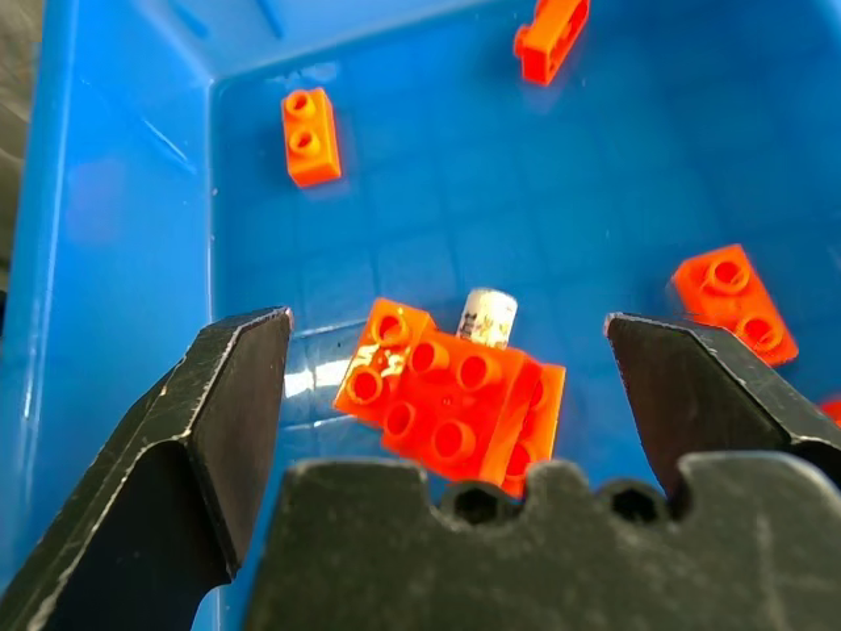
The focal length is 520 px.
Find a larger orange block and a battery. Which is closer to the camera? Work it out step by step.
Larger orange block: at (313, 163), depth ≈ 17.1 cm
Battery: at (489, 312), depth ≈ 13.7 cm
Depths: 13.7 < 17.1
Closer: battery
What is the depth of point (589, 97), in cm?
17.1
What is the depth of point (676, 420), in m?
0.080
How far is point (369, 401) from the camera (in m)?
0.128
